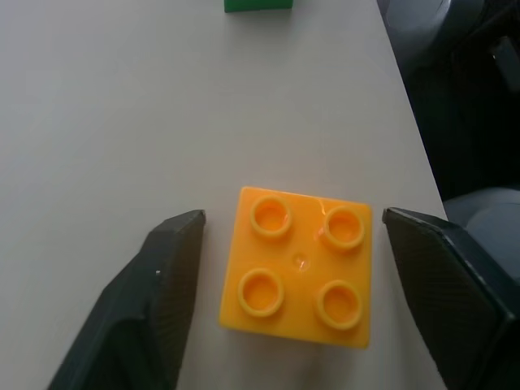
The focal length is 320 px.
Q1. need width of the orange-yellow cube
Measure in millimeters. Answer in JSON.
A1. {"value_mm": 35}

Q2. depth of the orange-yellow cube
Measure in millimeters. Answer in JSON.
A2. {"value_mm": 78}

